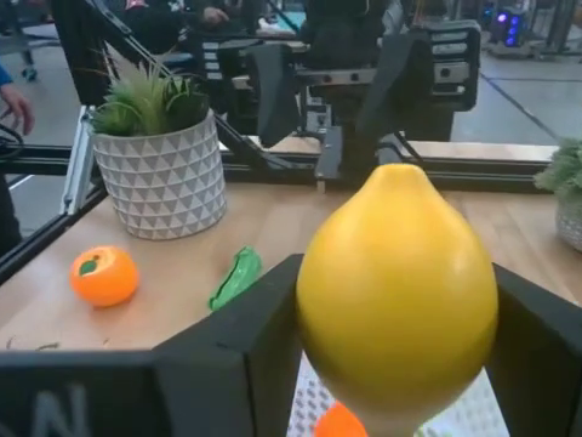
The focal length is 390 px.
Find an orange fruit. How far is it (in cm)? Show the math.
Location: (104, 272)
Edge pixels: (90, 249), (117, 303)
Span in pixels = √((117 − 90)² + (303 − 249)²) = 60 px
Actual span ≈ 5.5 cm
Distance from the camera = focal length × actual span ÷ span in pixels = 390 × 5.5 ÷ 60 = 35.8 cm
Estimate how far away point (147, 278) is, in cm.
40.0
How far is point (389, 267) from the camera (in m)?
0.074
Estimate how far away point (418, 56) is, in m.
0.243
